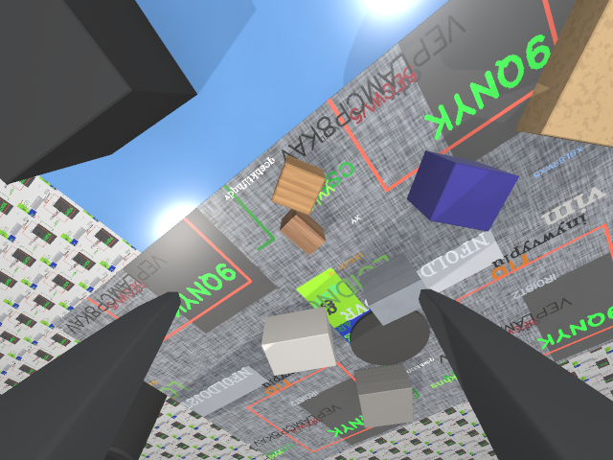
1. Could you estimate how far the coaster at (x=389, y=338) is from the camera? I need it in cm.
I'd say 30.5 cm.
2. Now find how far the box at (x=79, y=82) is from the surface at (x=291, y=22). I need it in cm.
That's roughly 13.4 cm.
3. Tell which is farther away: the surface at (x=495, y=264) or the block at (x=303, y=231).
The surface at (x=495, y=264) is the more distant one.
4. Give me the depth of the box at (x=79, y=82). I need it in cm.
About 11.8 cm from the camera.
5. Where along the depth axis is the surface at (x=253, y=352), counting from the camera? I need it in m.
It's roughly 0.316 m from the lens.
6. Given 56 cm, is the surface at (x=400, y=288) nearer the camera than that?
yes
